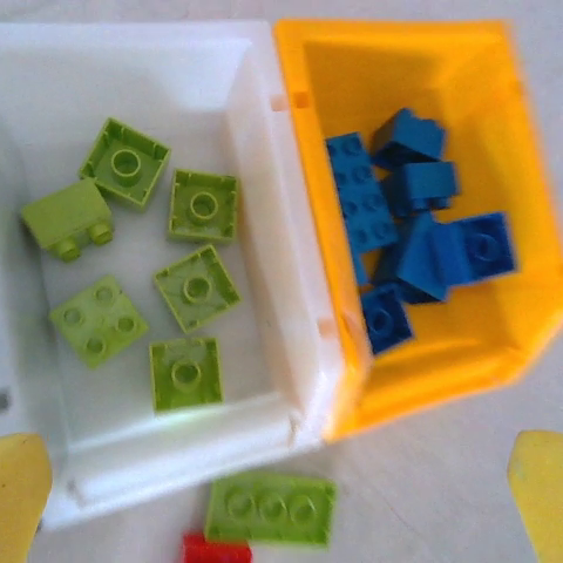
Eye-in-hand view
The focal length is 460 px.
Someone behind the camera has a finger on the lime green lego at (100, 323). Should I tell them to slide it right or left to reach the small green brick at (196, 286)?
Right.
Suppose the blue brick at (387, 323) slid a tiny bit left within the picture. Would its on-screen distance from the lime green lego at (100, 323) grow?
No.
Which side of the blue brick at (387, 323), right or left in the camera view, faces away from the small green brick at (196, 286)?
Right.
